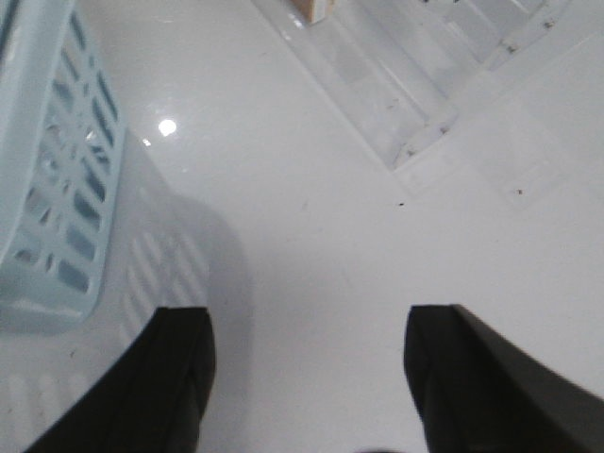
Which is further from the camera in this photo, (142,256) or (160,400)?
(142,256)

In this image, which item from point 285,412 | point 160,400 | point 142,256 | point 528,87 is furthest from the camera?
point 528,87

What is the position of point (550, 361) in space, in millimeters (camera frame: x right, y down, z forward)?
(163, 95, 304)

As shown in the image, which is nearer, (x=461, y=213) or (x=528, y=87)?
(x=461, y=213)

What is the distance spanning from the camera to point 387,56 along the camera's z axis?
1.257 feet

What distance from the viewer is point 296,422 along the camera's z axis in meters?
0.289

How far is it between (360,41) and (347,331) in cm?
23.6

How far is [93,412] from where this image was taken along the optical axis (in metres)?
0.078

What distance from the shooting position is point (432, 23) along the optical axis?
0.395m

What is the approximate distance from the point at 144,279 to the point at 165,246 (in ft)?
0.085

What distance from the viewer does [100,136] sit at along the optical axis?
0.287 metres

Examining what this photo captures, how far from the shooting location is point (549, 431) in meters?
0.068

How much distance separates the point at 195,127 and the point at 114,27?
119 mm

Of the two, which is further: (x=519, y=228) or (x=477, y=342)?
(x=519, y=228)

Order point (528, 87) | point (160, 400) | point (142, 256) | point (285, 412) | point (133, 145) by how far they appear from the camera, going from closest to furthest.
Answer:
point (160, 400) → point (285, 412) → point (142, 256) → point (133, 145) → point (528, 87)

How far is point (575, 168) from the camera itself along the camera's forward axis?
352 mm

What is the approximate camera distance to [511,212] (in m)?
0.338

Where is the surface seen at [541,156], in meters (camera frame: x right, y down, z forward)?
(0.183, -0.045, 0.354)

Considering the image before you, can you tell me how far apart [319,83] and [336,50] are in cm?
3.5

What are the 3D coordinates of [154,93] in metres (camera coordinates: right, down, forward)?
(-0.114, -0.096, 0.367)

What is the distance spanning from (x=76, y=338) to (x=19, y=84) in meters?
0.201

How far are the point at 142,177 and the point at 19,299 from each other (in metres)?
0.151

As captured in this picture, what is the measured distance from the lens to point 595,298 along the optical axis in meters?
0.318
